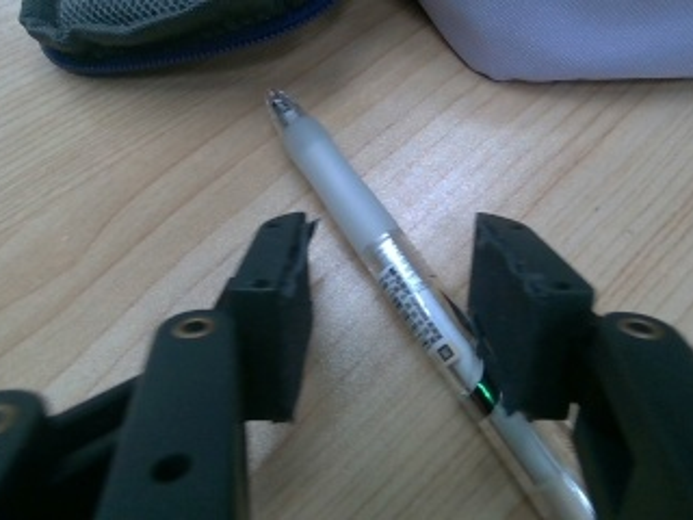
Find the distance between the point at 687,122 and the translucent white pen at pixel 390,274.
Roughly 10.1 centimetres in a straight line.
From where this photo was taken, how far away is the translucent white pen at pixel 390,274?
Approximately 10.6 centimetres.
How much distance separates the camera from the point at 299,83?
Its depth is about 13.7 centimetres.
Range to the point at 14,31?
That's 14.7 centimetres.
